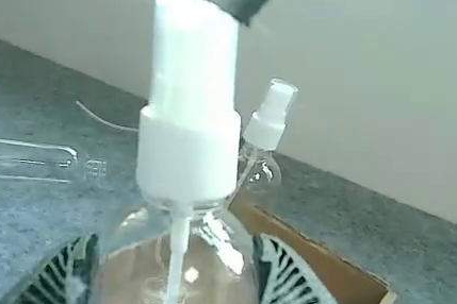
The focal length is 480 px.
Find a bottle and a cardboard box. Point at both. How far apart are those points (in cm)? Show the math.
Bottle: pixel (260, 176), depth ~ 31.2 cm
Cardboard box: pixel (363, 296), depth ~ 31.7 cm
Difference across the image ~ 10.4 cm
Depth difference = 31.7 - 31.2 = 0.5 cm
Distance = sqrt(difference across the image**2 + depth difference**2) = sqrt(10.4**2 + 0.5**2) = 10.4 cm
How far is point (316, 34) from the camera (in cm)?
46.0
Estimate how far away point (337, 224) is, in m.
0.427
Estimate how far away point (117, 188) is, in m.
0.422
